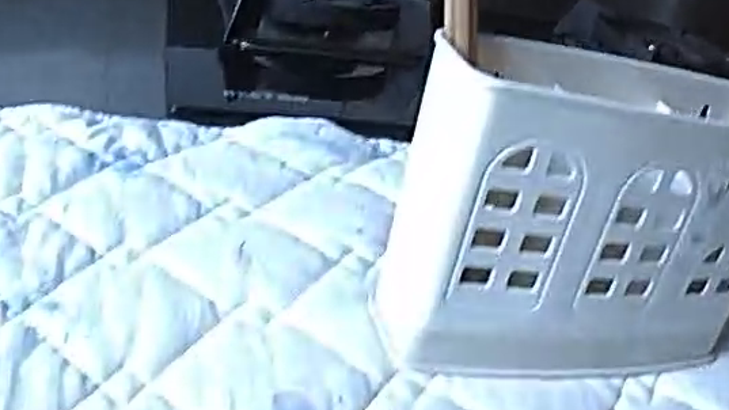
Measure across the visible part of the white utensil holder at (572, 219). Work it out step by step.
Actual size ≈ 15.7 cm
Edges: (556, 375), (615, 57)
Size in the image = √((615 − 556)² + (375 − 57)²) = 323 px
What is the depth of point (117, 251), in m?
0.41
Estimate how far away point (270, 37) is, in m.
0.75
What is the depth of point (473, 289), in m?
0.37
